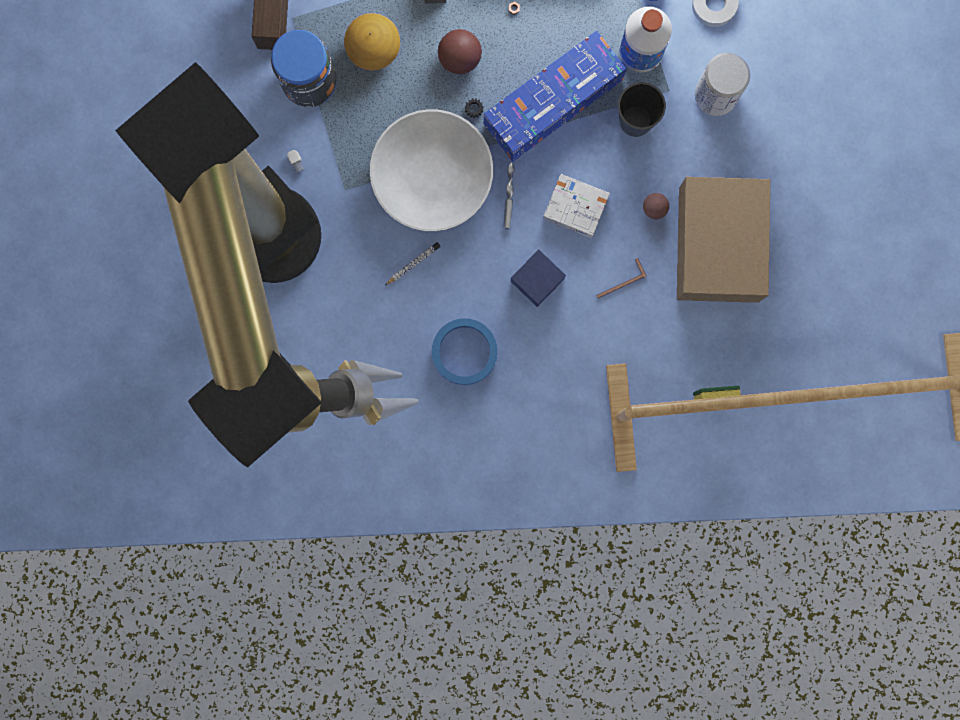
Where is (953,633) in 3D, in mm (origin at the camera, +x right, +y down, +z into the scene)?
(956, 552, 3219)

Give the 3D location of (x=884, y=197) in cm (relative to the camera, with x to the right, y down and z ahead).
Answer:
(61.1, -24.6, 240.8)

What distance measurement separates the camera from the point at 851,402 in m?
2.383

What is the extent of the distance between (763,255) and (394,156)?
56.9 centimetres

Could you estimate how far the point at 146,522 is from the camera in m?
2.373

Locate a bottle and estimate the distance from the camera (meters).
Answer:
(645, 39), 2.294 meters

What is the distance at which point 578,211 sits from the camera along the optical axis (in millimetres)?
2380

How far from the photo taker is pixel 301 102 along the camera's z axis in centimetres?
239.1

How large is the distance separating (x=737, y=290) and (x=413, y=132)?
539 mm

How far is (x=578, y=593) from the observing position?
323.0cm

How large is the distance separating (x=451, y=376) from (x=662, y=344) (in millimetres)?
321

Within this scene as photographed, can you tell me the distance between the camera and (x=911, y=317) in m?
2.393

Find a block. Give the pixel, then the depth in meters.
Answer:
(537,278), 2.357 meters

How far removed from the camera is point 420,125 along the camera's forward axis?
2395 millimetres

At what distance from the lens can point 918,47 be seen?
7.963ft

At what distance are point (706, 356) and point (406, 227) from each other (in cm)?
49.1

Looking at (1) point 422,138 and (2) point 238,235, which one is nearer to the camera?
(2) point 238,235

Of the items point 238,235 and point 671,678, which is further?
point 671,678

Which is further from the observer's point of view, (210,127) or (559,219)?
(559,219)
